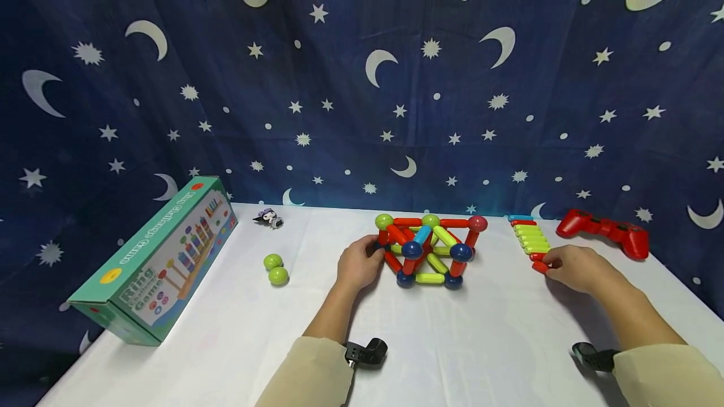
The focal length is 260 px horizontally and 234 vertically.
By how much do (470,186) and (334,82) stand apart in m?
0.399

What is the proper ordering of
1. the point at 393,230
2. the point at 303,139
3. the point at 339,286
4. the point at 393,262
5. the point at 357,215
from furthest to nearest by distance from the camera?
the point at 357,215
the point at 303,139
the point at 393,262
the point at 393,230
the point at 339,286

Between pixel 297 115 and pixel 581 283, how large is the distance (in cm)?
60.3

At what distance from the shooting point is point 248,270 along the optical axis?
0.529m

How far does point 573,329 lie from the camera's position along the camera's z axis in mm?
421

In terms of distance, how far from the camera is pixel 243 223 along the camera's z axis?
64.0cm

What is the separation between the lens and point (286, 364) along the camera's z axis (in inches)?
12.98

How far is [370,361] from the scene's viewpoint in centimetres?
35.9

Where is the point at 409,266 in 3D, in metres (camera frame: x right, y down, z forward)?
(0.086, 0.121, 0.457)

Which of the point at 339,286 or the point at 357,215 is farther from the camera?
the point at 357,215

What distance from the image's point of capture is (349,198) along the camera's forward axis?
68.6cm

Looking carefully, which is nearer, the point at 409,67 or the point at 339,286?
the point at 339,286

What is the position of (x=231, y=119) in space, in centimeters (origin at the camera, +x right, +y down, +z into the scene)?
(-28.0, -20.4, 57.4)

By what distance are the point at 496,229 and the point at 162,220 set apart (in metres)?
0.675

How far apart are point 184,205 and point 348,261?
0.318 meters

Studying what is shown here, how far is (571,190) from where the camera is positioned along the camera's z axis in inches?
24.35

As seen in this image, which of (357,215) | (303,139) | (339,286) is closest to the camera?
(339,286)

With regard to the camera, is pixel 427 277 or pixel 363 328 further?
pixel 427 277

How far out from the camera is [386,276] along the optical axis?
0.513m

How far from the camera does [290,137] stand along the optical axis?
59.9 centimetres

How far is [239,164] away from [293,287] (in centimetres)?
36.6

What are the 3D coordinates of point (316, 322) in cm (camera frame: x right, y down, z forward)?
(-6.3, 19.1, 38.2)

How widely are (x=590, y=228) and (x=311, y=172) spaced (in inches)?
25.26
